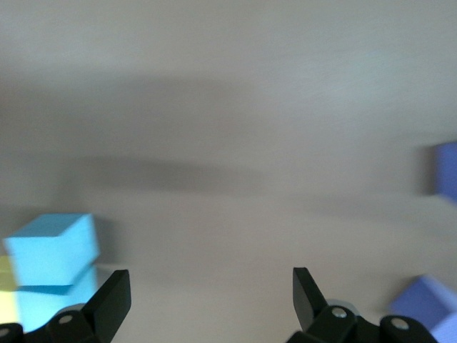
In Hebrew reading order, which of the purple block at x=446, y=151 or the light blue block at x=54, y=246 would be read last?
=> The light blue block.
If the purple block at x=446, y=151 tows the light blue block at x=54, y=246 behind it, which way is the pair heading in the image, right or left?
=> Right.
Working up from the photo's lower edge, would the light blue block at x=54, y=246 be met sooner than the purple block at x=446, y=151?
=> Yes.
